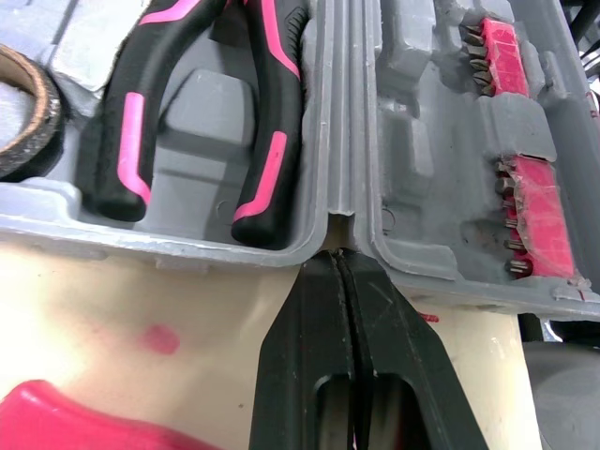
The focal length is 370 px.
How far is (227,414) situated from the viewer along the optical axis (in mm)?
94

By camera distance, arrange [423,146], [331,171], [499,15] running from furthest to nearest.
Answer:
1. [499,15]
2. [423,146]
3. [331,171]

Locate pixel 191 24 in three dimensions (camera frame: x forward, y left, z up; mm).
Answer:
(114, 35, 63)

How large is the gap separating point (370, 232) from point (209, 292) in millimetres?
47

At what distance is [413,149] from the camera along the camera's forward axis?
130 millimetres

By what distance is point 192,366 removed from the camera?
95 mm

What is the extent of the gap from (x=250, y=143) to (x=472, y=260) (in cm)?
8.7

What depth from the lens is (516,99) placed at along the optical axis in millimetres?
149

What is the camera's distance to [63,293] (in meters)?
0.09

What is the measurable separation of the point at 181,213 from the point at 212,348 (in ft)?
0.12

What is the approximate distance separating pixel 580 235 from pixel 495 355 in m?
0.07

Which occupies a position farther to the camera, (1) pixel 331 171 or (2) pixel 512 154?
(2) pixel 512 154

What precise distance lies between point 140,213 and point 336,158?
0.06m

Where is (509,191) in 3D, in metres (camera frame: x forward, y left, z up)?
(0.136, -0.077, 0.013)

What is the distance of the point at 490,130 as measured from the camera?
0.14m

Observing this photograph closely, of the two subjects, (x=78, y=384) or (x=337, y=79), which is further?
(x=337, y=79)

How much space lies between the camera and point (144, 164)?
9.3cm

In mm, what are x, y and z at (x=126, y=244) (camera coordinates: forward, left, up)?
(81, 39, -4)

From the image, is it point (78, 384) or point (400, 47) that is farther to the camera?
point (400, 47)

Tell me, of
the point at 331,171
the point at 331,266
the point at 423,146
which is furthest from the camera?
the point at 423,146

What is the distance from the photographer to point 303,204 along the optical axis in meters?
0.10

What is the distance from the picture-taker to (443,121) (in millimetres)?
151

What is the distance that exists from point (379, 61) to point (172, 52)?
80 mm
